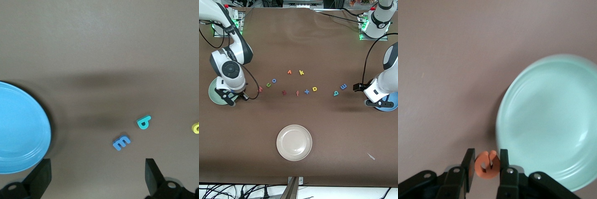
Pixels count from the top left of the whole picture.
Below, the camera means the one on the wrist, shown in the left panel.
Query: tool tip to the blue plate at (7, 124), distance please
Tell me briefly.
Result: The distance separating the blue plate at (7, 124) from the fingertips is 25.0 cm.
